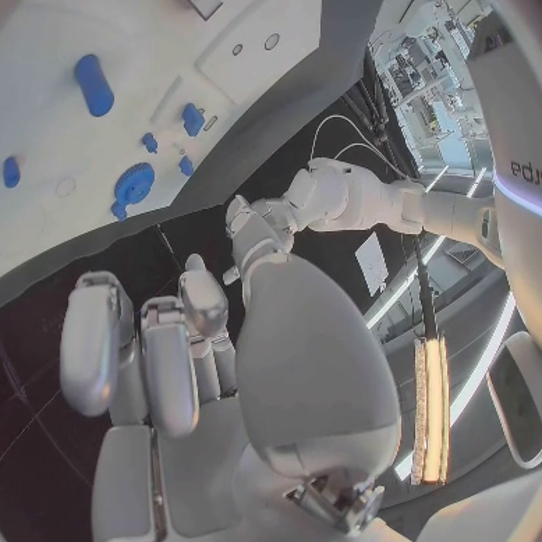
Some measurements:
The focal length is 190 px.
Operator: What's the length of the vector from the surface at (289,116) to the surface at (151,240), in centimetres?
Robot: 88 centimetres
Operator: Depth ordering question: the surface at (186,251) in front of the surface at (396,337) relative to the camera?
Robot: yes
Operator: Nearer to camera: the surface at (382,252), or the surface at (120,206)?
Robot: the surface at (120,206)
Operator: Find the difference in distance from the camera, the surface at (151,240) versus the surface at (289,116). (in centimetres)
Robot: 46 centimetres
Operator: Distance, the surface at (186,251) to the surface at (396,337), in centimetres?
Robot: 360 centimetres
